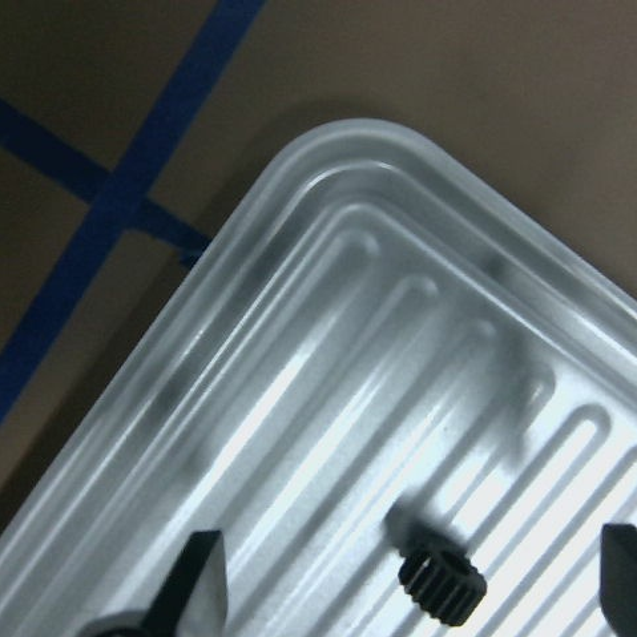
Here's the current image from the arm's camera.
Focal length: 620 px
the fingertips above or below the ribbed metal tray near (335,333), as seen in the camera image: below
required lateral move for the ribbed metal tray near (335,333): left
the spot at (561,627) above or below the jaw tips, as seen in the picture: below
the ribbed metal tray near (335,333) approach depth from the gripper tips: 1.1 cm
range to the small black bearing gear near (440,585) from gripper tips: 1.4 cm
